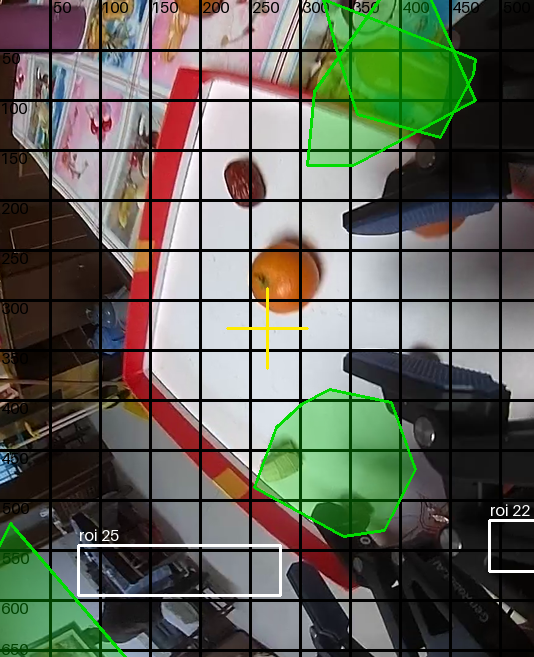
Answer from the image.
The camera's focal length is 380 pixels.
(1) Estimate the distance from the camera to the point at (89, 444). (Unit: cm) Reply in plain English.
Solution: Looks like 343.6 cm.
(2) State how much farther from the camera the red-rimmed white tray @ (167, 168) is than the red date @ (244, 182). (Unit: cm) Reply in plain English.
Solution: By about 3.3 cm.
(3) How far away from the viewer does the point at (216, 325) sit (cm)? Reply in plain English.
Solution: That's 25.9 cm.
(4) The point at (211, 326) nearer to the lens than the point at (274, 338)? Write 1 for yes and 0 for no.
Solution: 0
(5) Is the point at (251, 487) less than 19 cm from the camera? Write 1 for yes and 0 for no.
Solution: 0
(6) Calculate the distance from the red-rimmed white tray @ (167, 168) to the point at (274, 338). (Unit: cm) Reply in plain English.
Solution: roughly 13.0 cm
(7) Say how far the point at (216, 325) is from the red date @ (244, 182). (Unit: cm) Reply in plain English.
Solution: Best guess: 10.4 cm.
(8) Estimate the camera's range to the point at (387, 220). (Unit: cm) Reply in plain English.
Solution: About 9.5 cm from the camera.
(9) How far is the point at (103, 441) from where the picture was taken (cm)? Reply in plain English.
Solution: About 350.9 cm from the camera.
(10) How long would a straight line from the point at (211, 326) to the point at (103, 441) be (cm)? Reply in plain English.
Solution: Somewhere around 382.2 cm.
